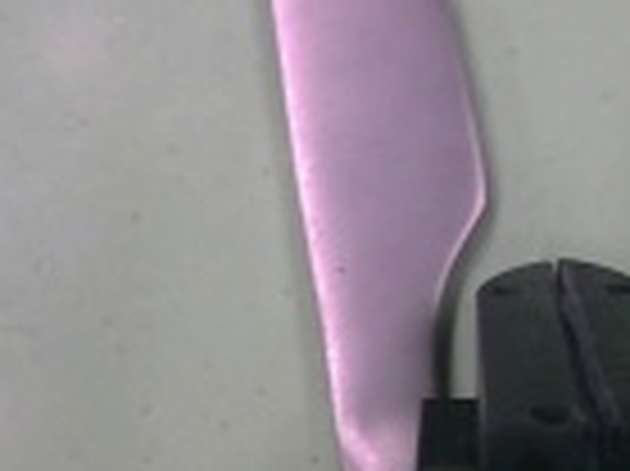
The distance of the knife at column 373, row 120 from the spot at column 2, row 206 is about 45 millimetres.
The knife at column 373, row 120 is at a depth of 119 millimetres.
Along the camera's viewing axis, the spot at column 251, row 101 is 121 millimetres out.
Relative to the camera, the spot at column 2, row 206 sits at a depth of 124 millimetres.
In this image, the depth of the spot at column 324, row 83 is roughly 120 millimetres.
